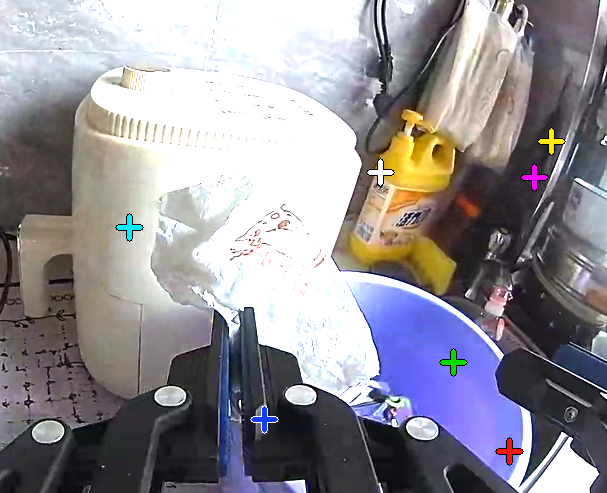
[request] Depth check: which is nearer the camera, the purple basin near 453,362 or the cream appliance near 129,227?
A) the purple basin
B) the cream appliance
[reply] B)
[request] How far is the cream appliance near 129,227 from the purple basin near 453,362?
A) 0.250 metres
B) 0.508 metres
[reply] A)
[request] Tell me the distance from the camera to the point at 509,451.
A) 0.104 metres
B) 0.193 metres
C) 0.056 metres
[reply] B)
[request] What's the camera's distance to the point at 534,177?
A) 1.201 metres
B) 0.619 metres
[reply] B)
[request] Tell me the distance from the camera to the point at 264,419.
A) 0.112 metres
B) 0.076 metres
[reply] B)
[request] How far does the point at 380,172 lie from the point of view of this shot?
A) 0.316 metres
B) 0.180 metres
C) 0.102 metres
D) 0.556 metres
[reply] D)
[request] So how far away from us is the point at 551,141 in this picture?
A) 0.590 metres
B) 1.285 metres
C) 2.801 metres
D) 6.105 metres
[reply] A)
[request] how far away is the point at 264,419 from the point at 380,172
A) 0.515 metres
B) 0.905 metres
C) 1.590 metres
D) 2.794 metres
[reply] A)
